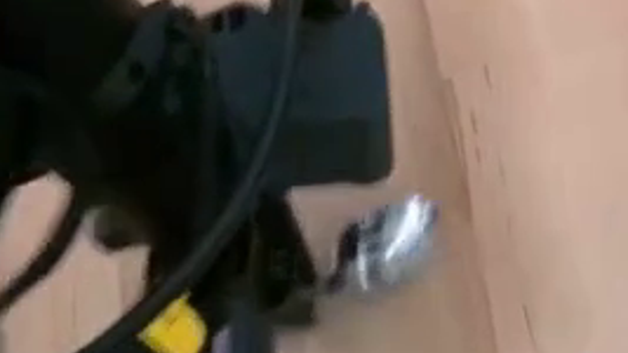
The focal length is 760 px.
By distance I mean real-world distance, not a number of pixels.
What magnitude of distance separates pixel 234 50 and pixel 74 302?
0.213m

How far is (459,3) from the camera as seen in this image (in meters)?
0.376

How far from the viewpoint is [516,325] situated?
0.979ft

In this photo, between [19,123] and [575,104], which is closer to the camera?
[19,123]

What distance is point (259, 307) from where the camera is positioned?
0.783ft

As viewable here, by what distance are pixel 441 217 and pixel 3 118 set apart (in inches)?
7.83

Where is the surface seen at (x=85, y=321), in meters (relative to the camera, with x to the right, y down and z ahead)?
(-0.117, 0.075, 0.399)

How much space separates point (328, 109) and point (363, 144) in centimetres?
1.6

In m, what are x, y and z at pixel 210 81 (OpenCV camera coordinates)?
(-0.031, -0.029, 0.244)

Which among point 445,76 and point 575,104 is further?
point 445,76

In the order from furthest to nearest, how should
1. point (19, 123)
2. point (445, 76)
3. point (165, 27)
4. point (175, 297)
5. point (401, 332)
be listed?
1. point (445, 76)
2. point (401, 332)
3. point (165, 27)
4. point (175, 297)
5. point (19, 123)

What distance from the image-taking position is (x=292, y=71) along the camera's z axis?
0.776 ft

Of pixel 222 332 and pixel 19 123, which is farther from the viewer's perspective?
pixel 222 332

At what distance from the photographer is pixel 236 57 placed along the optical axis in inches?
9.88

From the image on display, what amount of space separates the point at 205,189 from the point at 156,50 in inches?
1.73

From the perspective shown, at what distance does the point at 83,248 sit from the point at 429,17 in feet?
0.717

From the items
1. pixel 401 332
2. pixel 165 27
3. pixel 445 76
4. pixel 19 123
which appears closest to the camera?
pixel 19 123

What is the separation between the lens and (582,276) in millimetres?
295

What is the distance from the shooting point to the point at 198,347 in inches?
8.53

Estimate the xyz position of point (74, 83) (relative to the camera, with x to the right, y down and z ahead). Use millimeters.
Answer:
(-63, -24, 212)

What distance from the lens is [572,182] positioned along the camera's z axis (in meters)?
0.313

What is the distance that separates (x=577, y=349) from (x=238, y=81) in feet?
0.532

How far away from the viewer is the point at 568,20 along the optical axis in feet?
1.135
